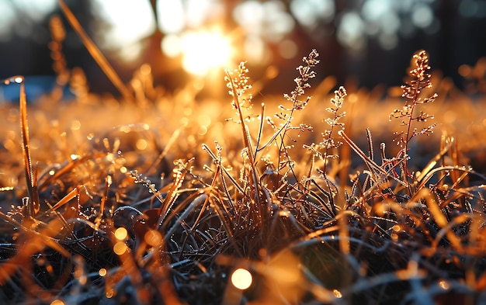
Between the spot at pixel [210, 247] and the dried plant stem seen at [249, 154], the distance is 87 mm.
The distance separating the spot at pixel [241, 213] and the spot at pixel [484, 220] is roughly 184 mm.
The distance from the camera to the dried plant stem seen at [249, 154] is 486 mm.
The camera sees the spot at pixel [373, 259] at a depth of 477 mm.
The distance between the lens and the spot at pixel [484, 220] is 498 mm.
